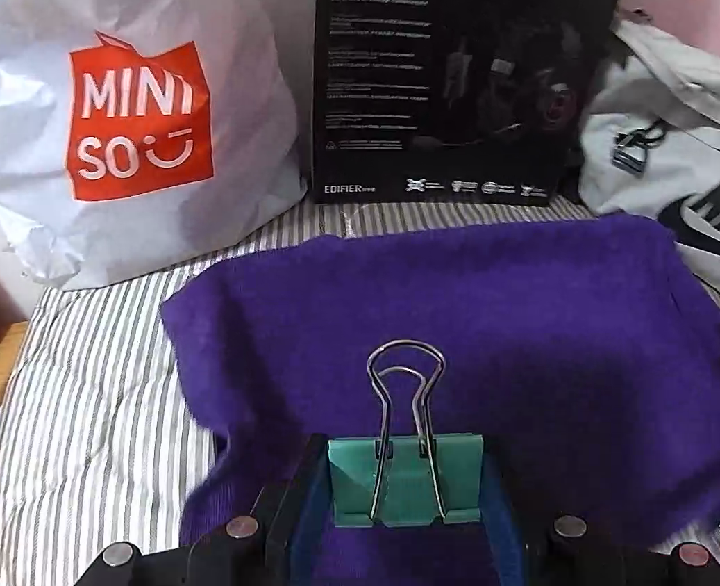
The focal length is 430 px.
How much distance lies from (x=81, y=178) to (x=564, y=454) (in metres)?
0.303

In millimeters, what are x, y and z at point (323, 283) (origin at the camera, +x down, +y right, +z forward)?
(-6, -21, 249)

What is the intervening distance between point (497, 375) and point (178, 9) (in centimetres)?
24.4

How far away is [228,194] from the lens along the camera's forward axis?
0.255 metres

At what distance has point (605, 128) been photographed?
0.301 meters

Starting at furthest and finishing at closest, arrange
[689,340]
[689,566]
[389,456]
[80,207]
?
[689,340] > [80,207] > [389,456] > [689,566]

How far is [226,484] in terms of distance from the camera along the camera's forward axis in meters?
0.149

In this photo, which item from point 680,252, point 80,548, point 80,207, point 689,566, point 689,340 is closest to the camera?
point 689,566

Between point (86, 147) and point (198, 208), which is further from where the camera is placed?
point (198, 208)

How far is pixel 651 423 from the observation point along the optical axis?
0.200 metres

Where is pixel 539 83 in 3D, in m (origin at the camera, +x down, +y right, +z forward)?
(-0.158, 0.126, 0.266)

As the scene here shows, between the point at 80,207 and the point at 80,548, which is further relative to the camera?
the point at 80,207

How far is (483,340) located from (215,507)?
0.172 meters

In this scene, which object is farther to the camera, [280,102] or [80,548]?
[280,102]

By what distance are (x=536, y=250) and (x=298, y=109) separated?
196mm

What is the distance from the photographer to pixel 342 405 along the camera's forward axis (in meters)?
0.212

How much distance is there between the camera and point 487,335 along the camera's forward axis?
0.245 meters

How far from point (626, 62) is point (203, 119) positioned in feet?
0.969

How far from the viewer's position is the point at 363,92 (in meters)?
0.269

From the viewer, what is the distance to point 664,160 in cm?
27.4

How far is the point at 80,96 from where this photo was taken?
0.567 feet

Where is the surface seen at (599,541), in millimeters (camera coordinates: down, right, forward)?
(45, 43, 59)

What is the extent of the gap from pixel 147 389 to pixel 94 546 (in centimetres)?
9.6
